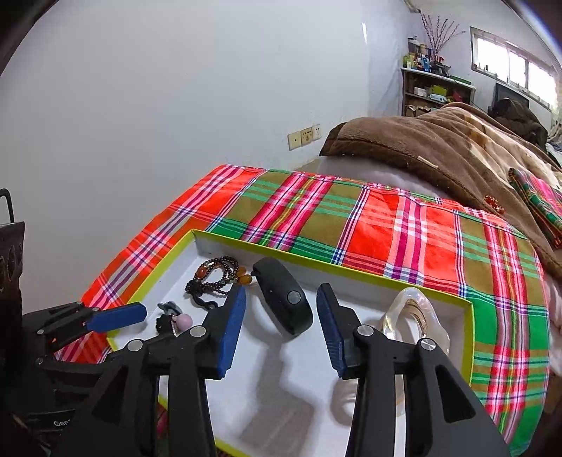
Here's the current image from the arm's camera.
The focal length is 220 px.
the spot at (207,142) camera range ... 79.8 cm
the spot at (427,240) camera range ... 19.7 cm
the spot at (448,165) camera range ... 29.7 cm
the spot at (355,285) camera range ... 16.1 cm
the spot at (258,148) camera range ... 97.2 cm
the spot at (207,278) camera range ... 21.1 cm
